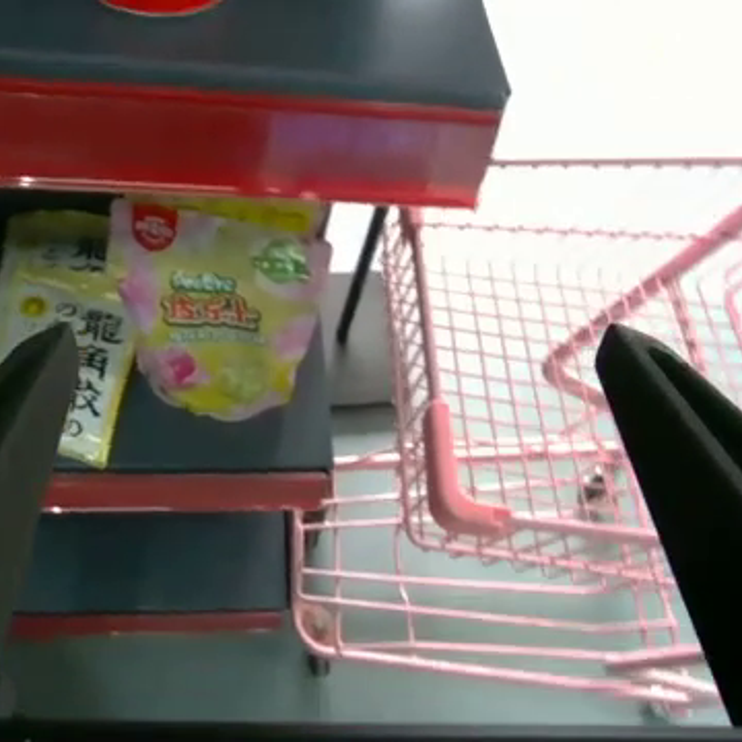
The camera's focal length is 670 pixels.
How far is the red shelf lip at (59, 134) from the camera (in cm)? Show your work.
Real size ≈ 3.8 cm
Edges: (56, 187), (63, 84)
Apparent size = sqrt((63 - 56)^2 + (187 - 84)^2) = 103 px
Depth = focal length * real size / apparent size = 670 * 3.8 / 103 = 24.7 cm
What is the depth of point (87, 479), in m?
0.61
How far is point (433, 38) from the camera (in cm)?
27.6
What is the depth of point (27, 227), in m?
0.71
